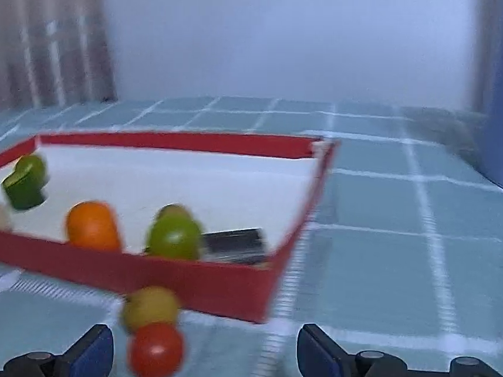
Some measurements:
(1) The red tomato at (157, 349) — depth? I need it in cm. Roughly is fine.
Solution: about 18 cm
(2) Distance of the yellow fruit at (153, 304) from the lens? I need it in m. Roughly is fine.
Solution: about 0.20 m
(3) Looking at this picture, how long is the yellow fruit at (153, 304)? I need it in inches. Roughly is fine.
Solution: about 1 in
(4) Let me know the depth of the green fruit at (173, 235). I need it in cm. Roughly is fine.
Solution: about 24 cm
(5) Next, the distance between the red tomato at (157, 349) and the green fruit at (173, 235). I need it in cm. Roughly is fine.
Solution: about 8 cm
